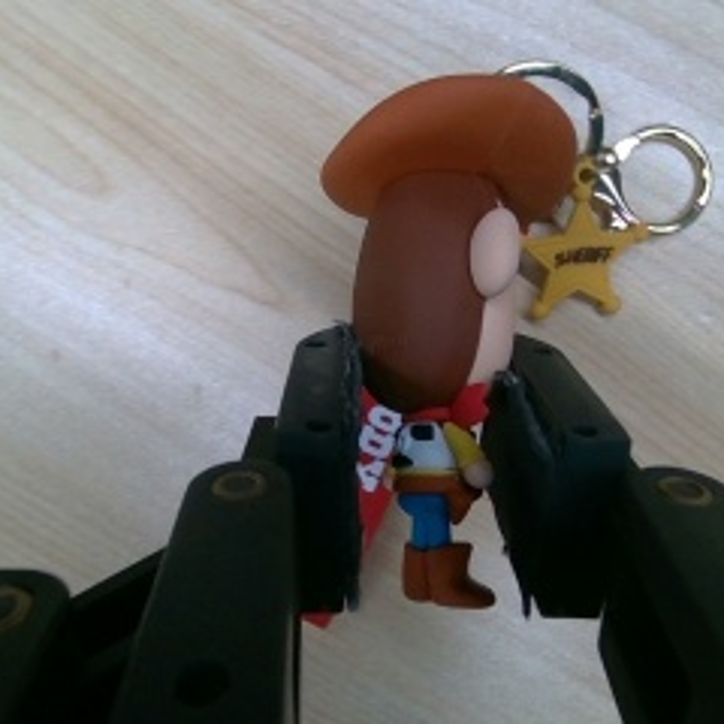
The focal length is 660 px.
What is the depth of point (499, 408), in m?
0.100
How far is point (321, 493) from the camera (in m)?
0.081
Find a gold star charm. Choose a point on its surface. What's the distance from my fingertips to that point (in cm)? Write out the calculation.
Where the fingertips would meet: at (421, 412), depth ≈ 11.2 cm
Gold star charm: at (577, 254), depth ≈ 14.4 cm
Ahead = object depth - fingertip depth = 14.4 - 11.2 = 3.2 cm
Right of the fingertips ≈ 3.7 cm
Down from the fingertips ≈ -3.2 cm
Distance = sqrt(ahead^2 + right^2 + down^2) = sqrt(3.2^2 + 3.7^2 + (-3.2)^2) = 5.8 cm
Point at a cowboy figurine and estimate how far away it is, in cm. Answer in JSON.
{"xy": [447, 167], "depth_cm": 9.7}
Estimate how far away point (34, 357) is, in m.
0.155
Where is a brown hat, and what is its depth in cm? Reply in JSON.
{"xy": [481, 125], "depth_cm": 9.2}
